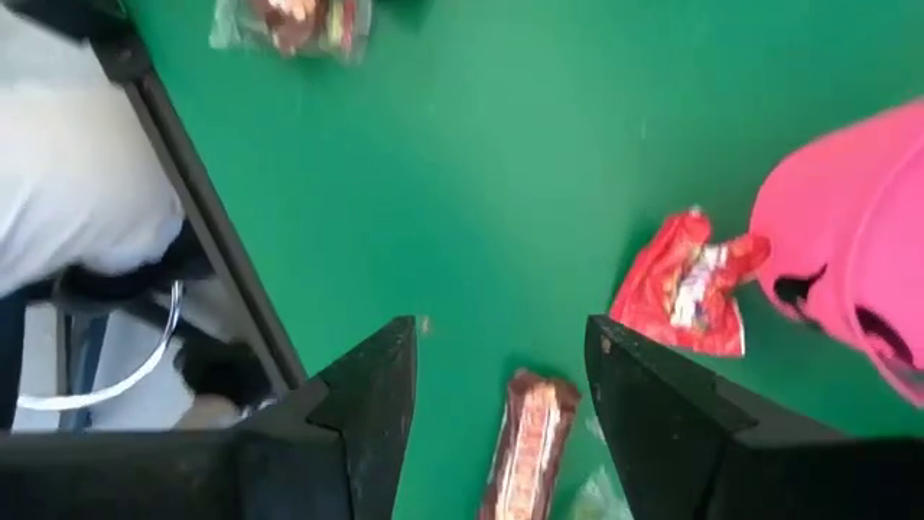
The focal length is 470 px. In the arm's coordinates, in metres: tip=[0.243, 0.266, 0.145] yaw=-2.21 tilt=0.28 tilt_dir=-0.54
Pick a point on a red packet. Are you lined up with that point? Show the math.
Red packet: pixel (674, 304)
Going straight down, the gripper lands at: (487, 269)
Offset right in the picture ≈ 0.098 m
Offset up in the picture ≈ -0.017 m
Picture right, in the arm's axes = (cos(yaw), sin(yaw)) = (cos(-2.21), sin(-2.21)) = (-0.597, -0.803)
Picture up, in the arm's axes = (-sin(yaw), cos(yaw)) = (0.803, -0.597)
Move = offset right × picture right + offset up × picture up = 0.098 × (-0.597, -0.803) + (-0.017) × (0.803, -0.597) = (-0.072, -0.069) m
New position = tip + move = (0.243, 0.266) + (-0.072, -0.069) = (0.171, 0.197) m
Length of the move = √((-0.072)² + (-0.069)²) = 0.100 m
Lined up (within 0.02 m)? 0.100 ≥ 0.02, so no
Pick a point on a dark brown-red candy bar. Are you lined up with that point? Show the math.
Dark brown-red candy bar: pixel (543, 399)
Going straight down, the gripper lands at: (487, 269)
Offset right in the picture ≈ 0.030 m
Offset up in the picture ≈ -0.067 m
Picture right, in the arm's axes = (cos(yaw), sin(yaw)) = (cos(-2.21), sin(-2.21)) = (-0.597, -0.803)
Picture up, in the arm's axes = (-sin(yaw), cos(yaw)) = (0.803, -0.597)
Move = offset right × picture right + offset up × picture up = 0.030 × (-0.597, -0.803) + (-0.067) × (0.803, -0.597) = (-0.072, 0.016) m
New position = tip + move = (0.243, 0.266) + (-0.072, 0.016) = (0.171, 0.282) m
Length of the move = √((-0.072)² + 0.016²) = 0.074 m
Lined up (within 0.02 m)? 0.074 ≥ 0.02, so no
